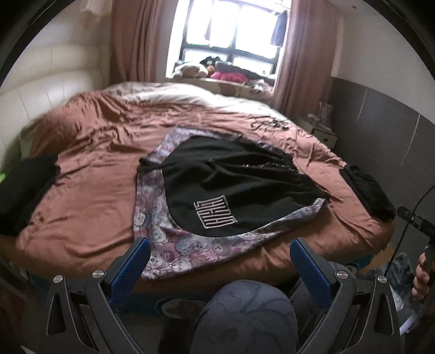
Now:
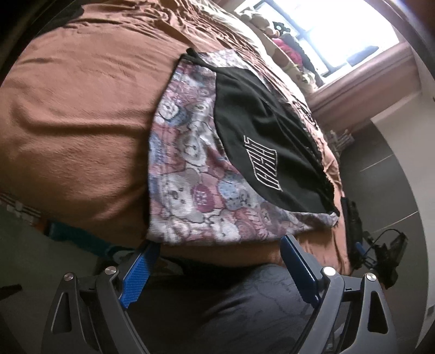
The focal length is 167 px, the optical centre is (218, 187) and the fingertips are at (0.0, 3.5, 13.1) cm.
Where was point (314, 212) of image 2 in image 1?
[280, 217]
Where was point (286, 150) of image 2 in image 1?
[239, 185]
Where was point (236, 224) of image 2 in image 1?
[190, 261]
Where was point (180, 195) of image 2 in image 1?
[155, 259]
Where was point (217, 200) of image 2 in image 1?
[175, 253]
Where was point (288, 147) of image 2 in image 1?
[240, 181]
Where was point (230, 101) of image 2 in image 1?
[177, 185]
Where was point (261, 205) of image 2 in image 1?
[212, 242]
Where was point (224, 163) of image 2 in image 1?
[176, 232]
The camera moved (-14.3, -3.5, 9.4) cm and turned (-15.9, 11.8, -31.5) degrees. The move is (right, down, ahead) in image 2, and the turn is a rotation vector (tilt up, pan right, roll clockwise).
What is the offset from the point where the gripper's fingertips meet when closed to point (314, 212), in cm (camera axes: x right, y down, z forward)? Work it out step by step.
Same point in image 1: (280, 217)
Lens distortion: too large to triangulate
Depth ≈ 28.2 cm
Right of the camera ≈ 18.5 cm
Down from the camera ≈ 4.8 cm
From the fingertips = (right, down, depth) − fingertips = (18.5, 4.8, 28.2) − (0.0, 3.5, 13.1) = (18.5, 1.3, 15.1) cm
Between the fingers? no
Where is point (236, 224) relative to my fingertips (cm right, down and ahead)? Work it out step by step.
Same point in image 1: (190, 261)
Lens distortion: too large to triangulate
Depth ≈ 14.4 cm
Right of the camera = (x − centre x) × depth ÷ focal length = (236 − 218) × 14.4 ÷ 167 = 1.6 cm
Down from the camera = (y − centre y) × depth ÷ focal length = (224 − 187) × 14.4 ÷ 167 = 3.2 cm
From the fingertips = (right, down, depth) − fingertips = (1.6, 3.2, 14.4) − (0.0, 3.5, 13.1) = (1.6, -0.3, 1.3) cm
Between the fingers? maybe
